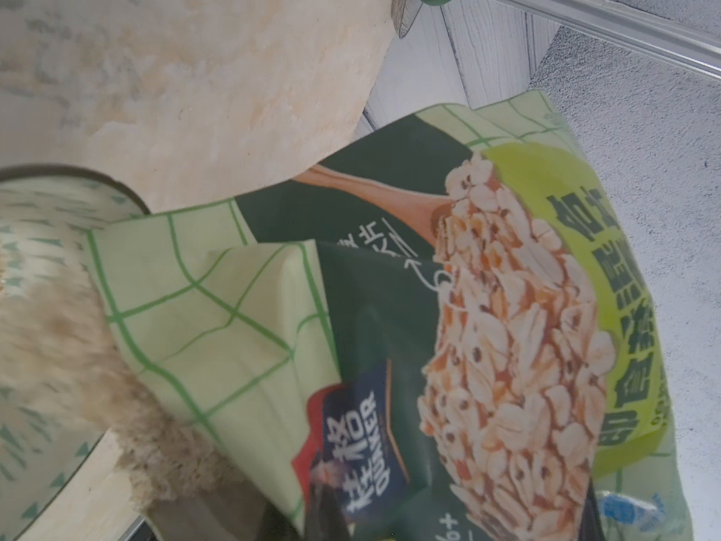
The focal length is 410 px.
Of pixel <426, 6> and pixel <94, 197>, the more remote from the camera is pixel <426, 6>.
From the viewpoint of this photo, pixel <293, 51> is 296 mm away.
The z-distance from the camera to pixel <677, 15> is 541 mm.
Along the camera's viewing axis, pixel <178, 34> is 169 mm out.
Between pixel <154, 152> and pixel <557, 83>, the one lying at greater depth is pixel <557, 83>.
